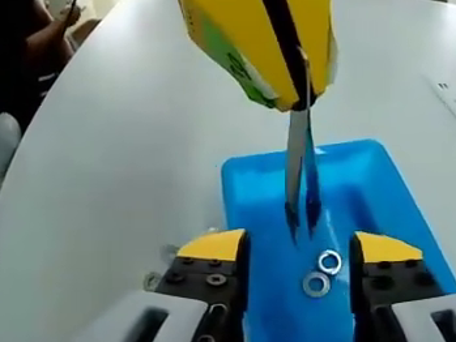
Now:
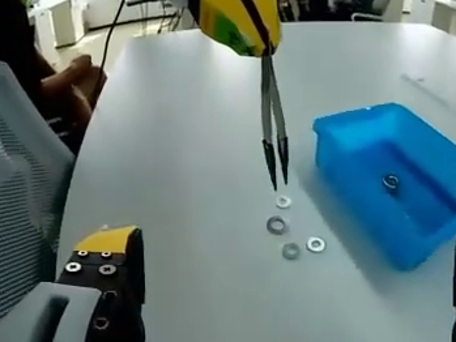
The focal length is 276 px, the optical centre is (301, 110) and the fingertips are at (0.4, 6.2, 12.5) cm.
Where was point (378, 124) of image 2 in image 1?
[347, 168]
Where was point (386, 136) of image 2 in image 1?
[353, 183]
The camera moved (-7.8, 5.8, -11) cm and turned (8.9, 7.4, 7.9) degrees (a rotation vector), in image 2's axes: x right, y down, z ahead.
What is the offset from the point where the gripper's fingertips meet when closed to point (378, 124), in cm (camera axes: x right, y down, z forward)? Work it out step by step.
Match in image 1: (347, 168)
Lens distortion: small
Corrected for the turn = (347, 168) rotated by (-8.9, -7.4, -7.9) degrees = (323, 209)
Disparity in y = 209 − 124 = 85 px
Pixels from centre = 209 − 110 = 99 px
Depth = (focal length × move down − pixels from centre × move ahead) / disparity = (276 × 5.8 − 99 × (-11)) / 85 = (1600.8 − (-1089)) / 85 = 2689.8 / 85 = 31.6 cm
Right of the camera ≈ 9.0 cm
Down from the camera ≈ 1.6 cm
From the fingertips = (right, down, depth) − fingertips = (9.0, 1.6, 31.6) − (0.4, 6.2, 12.5) = (8.6, -4.6, 19.1) cm
If I closed now, would that point be between the fingertips? no
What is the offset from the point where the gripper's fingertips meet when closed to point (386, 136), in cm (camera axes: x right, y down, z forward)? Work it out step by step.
Match in image 1: (353, 183)
Lens distortion: small
Corrected for the turn = (353, 183) rotated by (-8.9, -7.4, -7.9) degrees = (331, 223)
Disparity in y = 223 − 136 = 87 px
Pixels from centre = 223 − 110 = 113 px
Depth = (focal length × move down − pixels from centre × move ahead) / disparity = (276 × 5.8 − 113 × (-11)) / 87 = (1600.8 − (-1243)) / 87 = 2843.8 / 87 = 32.7 cm
Right of the camera ≈ 10.3 cm
Down from the camera ≈ 3.2 cm
From the fingertips = (right, down, depth) − fingertips = (10.3, 3.2, 32.7) − (0.4, 6.2, 12.5) = (9.9, -3.0, 20.2) cm
If I closed now, would that point be between the fingertips? no
